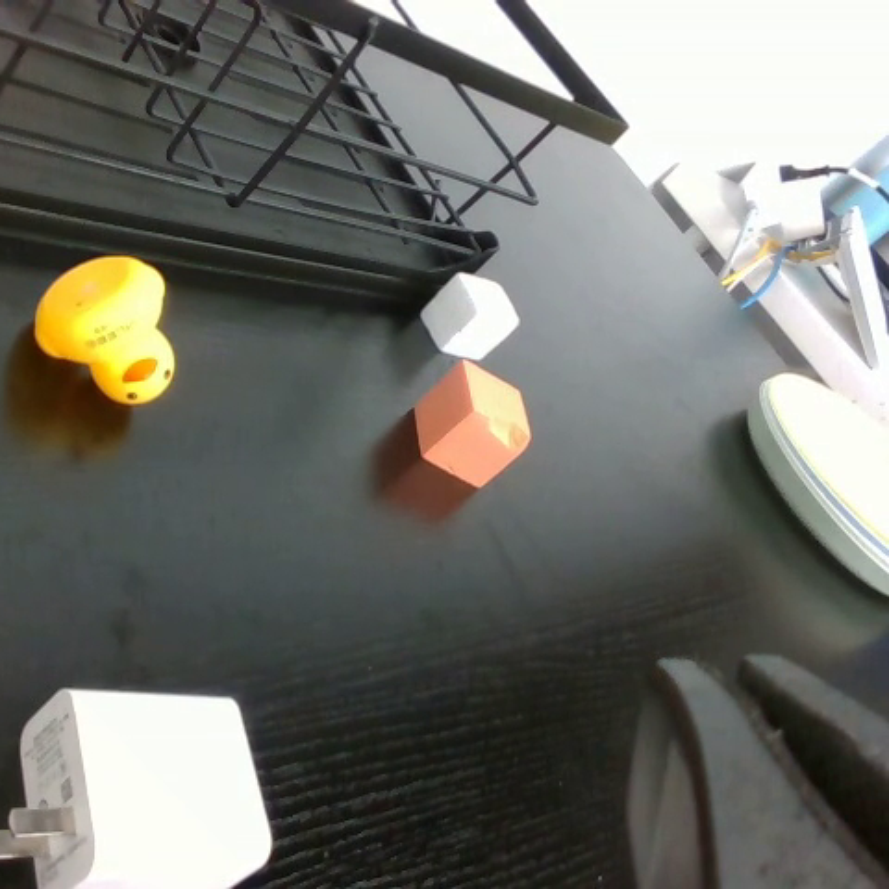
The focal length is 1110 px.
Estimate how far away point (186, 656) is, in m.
0.345
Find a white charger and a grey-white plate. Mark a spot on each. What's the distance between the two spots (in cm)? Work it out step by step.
White charger: pixel (139, 788), depth ≈ 26.8 cm
Grey-white plate: pixel (825, 465), depth ≈ 76.5 cm
Offset in the image plane ≈ 40.6 cm
Depth offset = 76.5 - 26.8 = 49.7 cm
Total distance = √(offset in the image plane² + depth offset²) = √(40.6² + 49.7²) = 64.2 cm
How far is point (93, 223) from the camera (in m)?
0.436
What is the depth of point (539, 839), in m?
0.391
